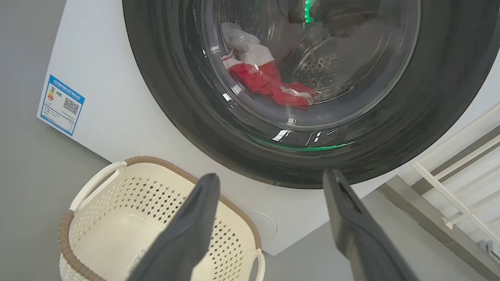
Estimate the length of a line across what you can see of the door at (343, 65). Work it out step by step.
True size: about 47.0 cm
Edges: (138, 65), (492, 65)
Apparent size = 492 - 138 = 354 px
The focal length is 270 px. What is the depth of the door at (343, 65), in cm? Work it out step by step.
Distance from the camera = focal length * true size / apparent size = 270 * 47.0 / 354 = 35.8 cm
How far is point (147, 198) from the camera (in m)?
0.507
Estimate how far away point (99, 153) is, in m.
0.518
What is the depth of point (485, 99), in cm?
39.2
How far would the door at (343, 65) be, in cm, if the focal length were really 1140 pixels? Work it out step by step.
Distance from the camera = focal length * true size / apparent size = 1140 * 47.0 / 354 = 151.4 cm
